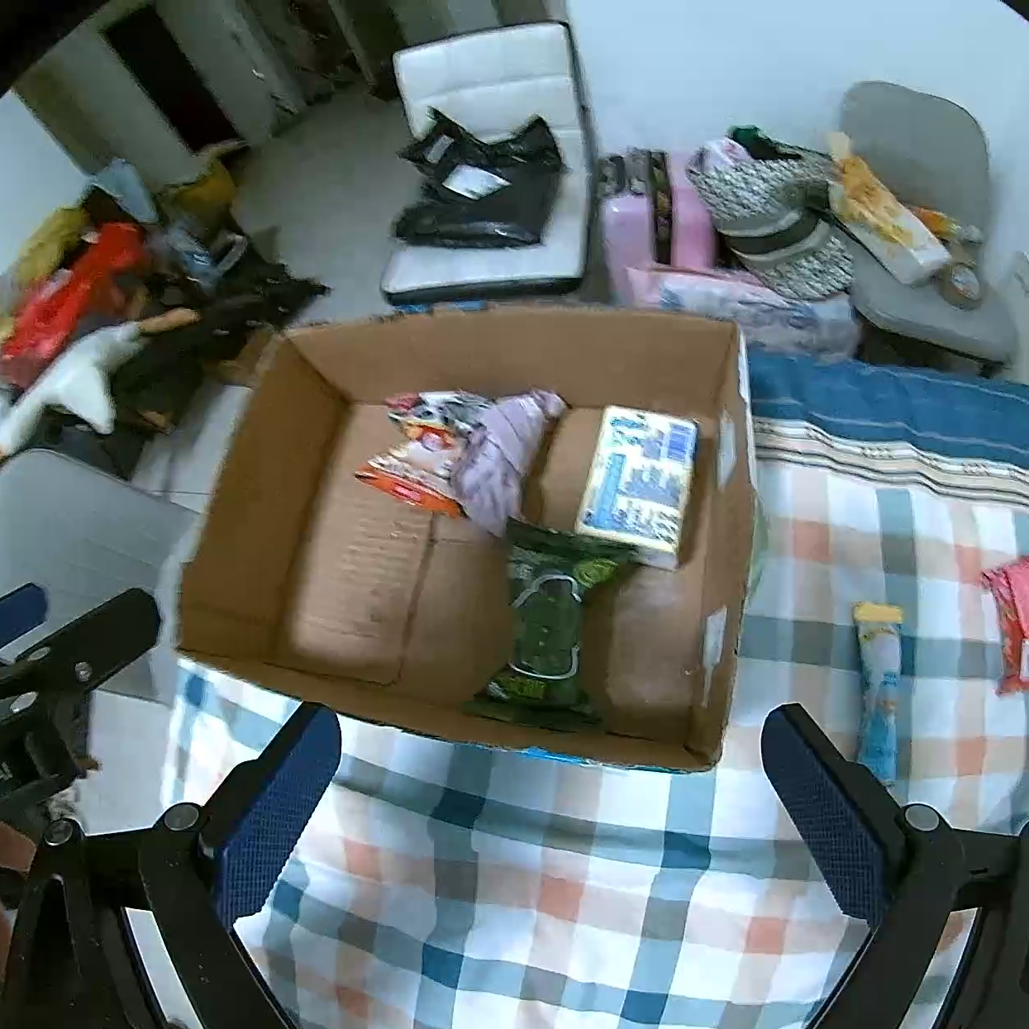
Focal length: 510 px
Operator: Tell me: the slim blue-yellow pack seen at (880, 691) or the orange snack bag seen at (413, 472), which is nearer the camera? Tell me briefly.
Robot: Going with the slim blue-yellow pack.
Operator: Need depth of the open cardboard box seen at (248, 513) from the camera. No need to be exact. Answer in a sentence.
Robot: The camera is 13 inches from the open cardboard box seen at (248, 513).
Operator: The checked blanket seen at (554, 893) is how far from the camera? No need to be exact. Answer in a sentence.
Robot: I'd say 11 inches.
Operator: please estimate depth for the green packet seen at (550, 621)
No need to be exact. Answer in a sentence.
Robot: Its depth is about 12 inches.
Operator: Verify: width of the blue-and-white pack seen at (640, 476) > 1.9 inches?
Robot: yes
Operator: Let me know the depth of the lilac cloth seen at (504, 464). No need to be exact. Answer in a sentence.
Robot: I'd estimate 13 inches.
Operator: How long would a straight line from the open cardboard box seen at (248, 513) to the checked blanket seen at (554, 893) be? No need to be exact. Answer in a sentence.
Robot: My estimate is 14 inches.
